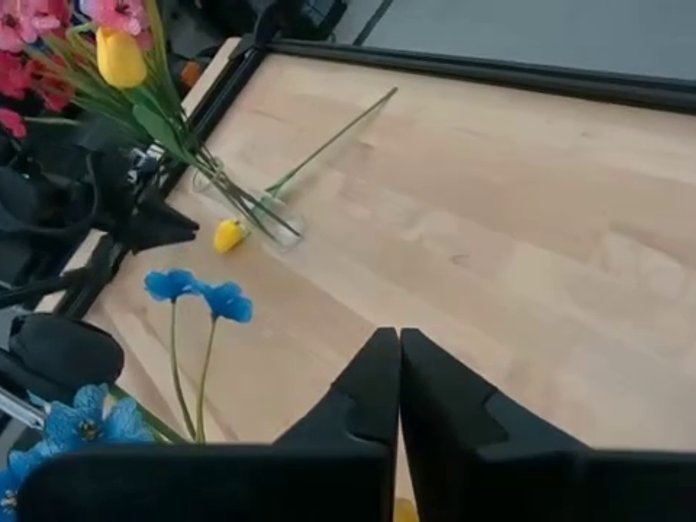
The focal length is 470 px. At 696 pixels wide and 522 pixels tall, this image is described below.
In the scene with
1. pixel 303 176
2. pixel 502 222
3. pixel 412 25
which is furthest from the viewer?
pixel 412 25

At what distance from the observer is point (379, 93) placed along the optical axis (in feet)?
2.073

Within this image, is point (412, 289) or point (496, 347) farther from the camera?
point (412, 289)

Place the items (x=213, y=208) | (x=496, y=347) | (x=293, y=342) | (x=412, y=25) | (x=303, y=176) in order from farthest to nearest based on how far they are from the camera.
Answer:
(x=412, y=25) → (x=213, y=208) → (x=303, y=176) → (x=293, y=342) → (x=496, y=347)

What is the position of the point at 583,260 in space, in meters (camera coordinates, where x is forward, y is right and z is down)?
(0.387, 0.199, -0.001)

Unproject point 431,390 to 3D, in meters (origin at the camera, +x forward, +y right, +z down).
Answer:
(0.074, 0.013, 0.021)

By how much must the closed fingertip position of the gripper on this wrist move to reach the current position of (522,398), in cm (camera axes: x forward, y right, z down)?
(25.9, 12.7, 9.1)

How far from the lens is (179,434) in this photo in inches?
22.18

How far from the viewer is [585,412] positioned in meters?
0.339

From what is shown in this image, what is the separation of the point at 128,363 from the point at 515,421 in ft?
2.390

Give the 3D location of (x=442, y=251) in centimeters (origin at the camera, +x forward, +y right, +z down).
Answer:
(46.8, 9.6, -1.0)

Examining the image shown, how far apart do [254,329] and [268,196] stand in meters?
0.201

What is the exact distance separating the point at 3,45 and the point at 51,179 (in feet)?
0.735

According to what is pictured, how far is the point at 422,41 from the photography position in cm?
196.9

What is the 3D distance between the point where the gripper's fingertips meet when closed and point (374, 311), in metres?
0.377

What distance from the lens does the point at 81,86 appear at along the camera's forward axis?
1.325ft

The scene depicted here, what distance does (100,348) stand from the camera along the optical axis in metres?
0.196

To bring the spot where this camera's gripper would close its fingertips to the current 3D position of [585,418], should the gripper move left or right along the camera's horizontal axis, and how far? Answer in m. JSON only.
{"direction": "right", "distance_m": 0.162}

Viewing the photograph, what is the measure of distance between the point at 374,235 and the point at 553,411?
260 mm

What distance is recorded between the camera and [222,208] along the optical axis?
0.724 meters

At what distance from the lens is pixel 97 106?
16.58 inches

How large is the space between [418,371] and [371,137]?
55.1cm

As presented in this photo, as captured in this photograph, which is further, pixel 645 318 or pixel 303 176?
pixel 303 176

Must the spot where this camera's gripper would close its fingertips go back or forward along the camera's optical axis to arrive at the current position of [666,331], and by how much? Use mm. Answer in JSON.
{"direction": "forward", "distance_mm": 223}

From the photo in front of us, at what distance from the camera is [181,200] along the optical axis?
0.804m

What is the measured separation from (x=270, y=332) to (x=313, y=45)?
479mm

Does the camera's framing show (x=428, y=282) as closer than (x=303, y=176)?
Yes
